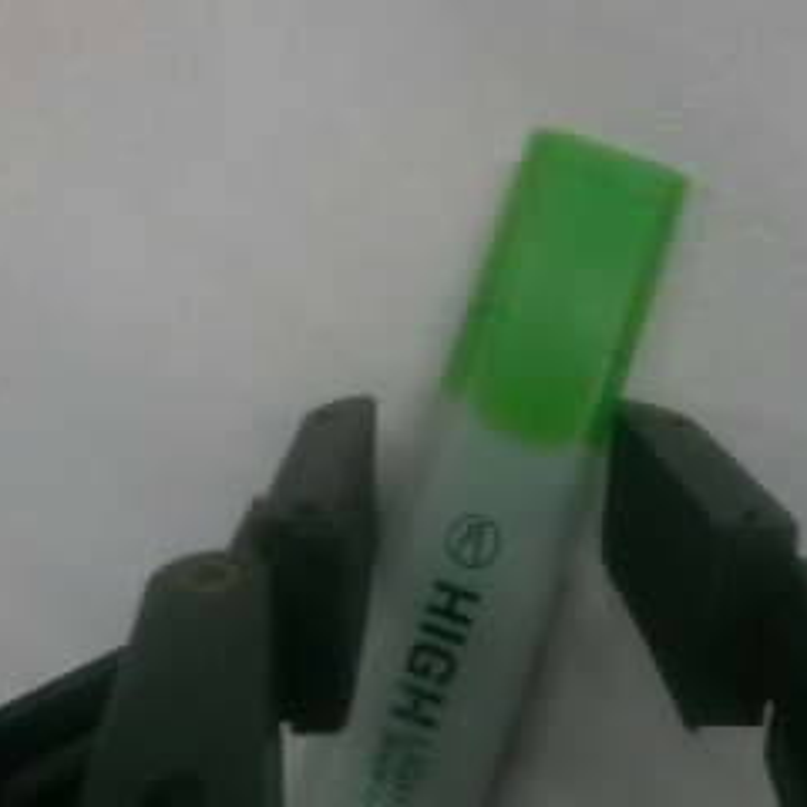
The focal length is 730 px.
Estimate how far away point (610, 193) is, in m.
0.102
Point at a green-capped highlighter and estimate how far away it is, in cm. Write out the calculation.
Location: (479, 543)
Edges: (429, 465), (581, 520)
Apparent size = √((581 - 429)² + (520 - 465)²) = 162 px
Physical size ≈ 2.2 cm
Distance = focal length × physical size / apparent size = 730 × 2.2 / 162 = 9.9 cm
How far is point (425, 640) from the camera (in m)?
0.100
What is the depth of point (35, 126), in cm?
11.5
